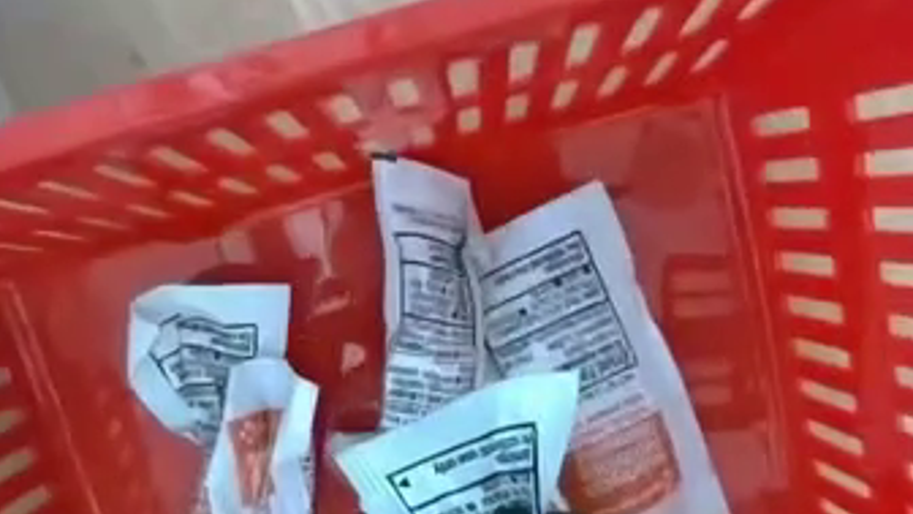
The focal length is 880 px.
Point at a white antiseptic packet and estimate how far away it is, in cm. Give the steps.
Pixel: (425, 205)
Edges: (425, 168), (433, 410)
Size in the image = sqrt((433 - 425)^2 + (410 - 168)^2) = 242 px
Real size: about 3.7 cm
Distance = focal length * real size / size in the image = 880 * 3.7 / 242 = 13.5 cm
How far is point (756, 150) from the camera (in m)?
0.13
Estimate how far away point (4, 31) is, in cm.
13.6
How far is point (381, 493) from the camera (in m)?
0.14
